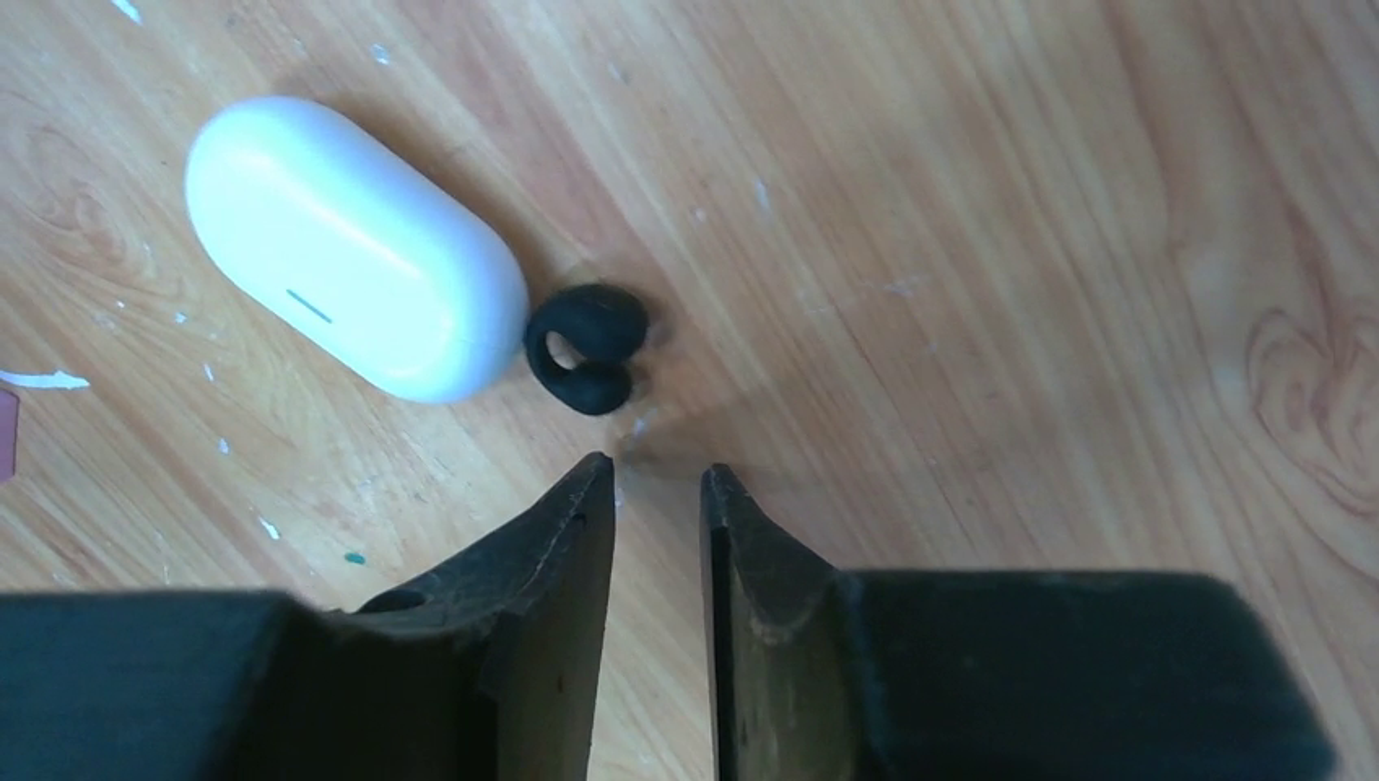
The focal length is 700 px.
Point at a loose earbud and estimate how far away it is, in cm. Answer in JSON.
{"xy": [587, 345], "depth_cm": 12.9}
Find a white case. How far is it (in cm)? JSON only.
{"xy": [350, 244], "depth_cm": 11.8}
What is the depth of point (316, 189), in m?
0.116
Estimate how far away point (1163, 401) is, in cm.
12.5
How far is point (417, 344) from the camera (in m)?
0.124
